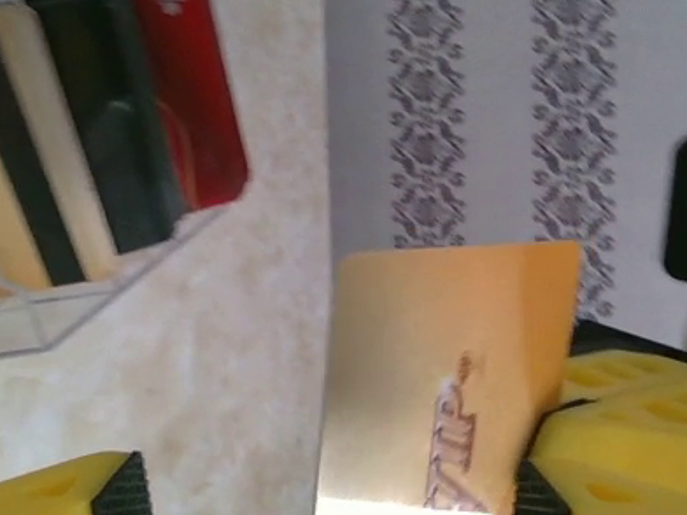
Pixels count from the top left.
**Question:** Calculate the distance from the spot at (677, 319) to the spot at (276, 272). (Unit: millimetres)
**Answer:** Roughly 360 mm in a straight line.

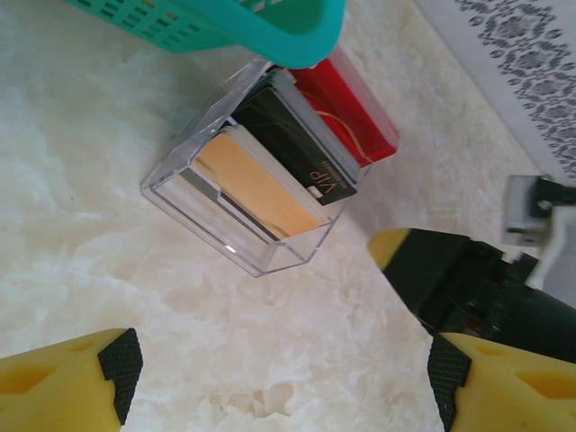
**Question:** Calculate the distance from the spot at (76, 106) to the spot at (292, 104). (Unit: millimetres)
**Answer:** Roughly 118 mm in a straight line.

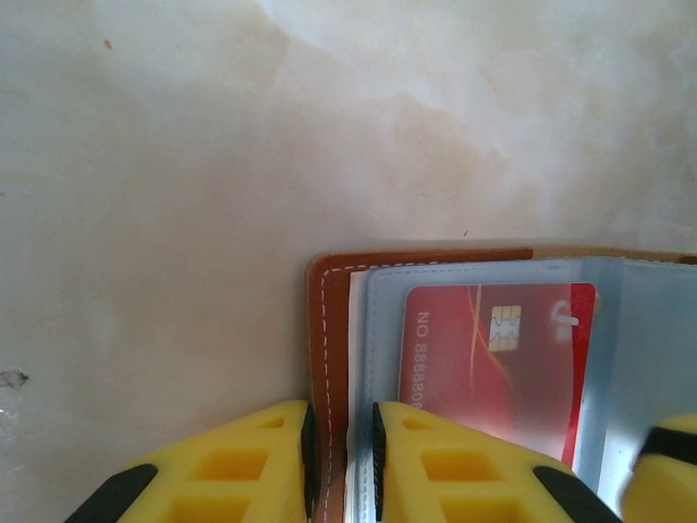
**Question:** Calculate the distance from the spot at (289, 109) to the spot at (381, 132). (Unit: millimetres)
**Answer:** Roughly 20 mm in a straight line.

